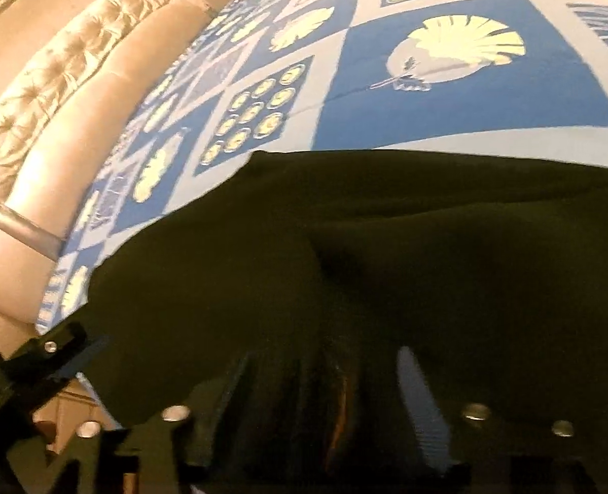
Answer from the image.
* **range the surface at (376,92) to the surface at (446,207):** 6 inches
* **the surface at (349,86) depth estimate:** 10 inches
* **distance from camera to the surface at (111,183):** 27 inches
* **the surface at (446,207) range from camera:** 6 inches
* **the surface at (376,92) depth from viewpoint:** 9 inches
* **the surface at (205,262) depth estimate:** 9 inches
